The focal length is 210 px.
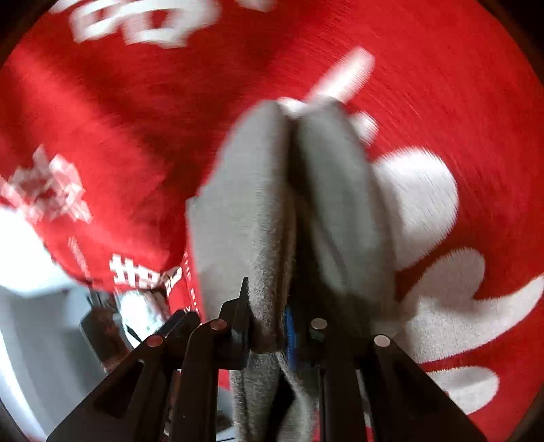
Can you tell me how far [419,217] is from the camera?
3.55 inches

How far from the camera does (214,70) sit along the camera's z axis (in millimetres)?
134

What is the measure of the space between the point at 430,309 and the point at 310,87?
0.582 feet

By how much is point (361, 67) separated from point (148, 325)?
1.111 meters

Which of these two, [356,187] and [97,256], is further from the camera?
[97,256]

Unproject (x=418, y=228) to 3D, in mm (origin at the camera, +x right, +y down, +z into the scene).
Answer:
(80, -1, 90)

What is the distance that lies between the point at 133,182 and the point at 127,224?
12.9 centimetres

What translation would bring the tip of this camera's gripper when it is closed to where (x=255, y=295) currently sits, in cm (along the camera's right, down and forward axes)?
(-0.7, -0.6, -3.3)

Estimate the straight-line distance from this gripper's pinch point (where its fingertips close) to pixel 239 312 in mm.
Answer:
43

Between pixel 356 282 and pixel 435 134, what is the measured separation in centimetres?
9.4

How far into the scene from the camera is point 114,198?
0.258 meters

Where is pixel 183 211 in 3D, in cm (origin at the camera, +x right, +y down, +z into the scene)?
(-14.9, -3.5, 35.1)

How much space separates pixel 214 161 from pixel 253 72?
13.2 cm

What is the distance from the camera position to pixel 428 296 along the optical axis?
8.4 cm

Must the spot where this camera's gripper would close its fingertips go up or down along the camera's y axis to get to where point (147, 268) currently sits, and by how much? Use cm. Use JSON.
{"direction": "down", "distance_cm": 8.6}

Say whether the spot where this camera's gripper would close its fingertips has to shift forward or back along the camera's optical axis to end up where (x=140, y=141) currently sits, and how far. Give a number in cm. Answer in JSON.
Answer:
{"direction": "forward", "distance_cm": 4.9}

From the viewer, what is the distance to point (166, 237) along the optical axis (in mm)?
412

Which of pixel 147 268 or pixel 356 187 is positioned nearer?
pixel 356 187

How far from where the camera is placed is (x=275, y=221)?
0.109 m

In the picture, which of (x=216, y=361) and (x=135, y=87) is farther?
(x=135, y=87)

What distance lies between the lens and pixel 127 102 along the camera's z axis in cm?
13.3

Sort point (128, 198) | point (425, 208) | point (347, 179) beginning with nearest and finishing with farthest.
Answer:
point (425, 208)
point (347, 179)
point (128, 198)

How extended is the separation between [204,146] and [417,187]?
0.218 meters

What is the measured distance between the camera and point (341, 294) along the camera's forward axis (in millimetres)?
108

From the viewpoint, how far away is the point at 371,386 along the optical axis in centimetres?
5.3

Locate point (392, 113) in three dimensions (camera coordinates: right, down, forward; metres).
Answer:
(0.075, -0.071, 0.095)

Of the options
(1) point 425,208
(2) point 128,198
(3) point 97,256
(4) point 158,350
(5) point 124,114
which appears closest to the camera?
(4) point 158,350
